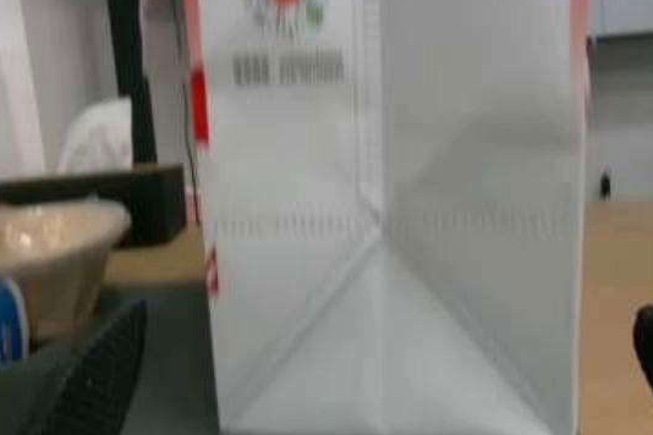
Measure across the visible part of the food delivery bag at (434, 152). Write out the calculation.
Real size ≈ 18.8 cm
Edge pixels: (198, 152), (585, 152)
Size in pixels = 585 - 198 = 387 px
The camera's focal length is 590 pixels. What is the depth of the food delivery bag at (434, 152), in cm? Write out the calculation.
Distance from the camera = focal length × real size / size in pixels = 590 × 18.8 / 387 = 28.7 cm
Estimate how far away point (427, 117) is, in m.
0.281
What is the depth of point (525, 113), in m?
0.265
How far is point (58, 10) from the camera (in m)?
0.877
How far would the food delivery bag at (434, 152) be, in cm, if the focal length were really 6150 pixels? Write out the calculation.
Distance from the camera = focal length × real size / size in pixels = 6150 × 18.8 / 387 = 298.8 cm
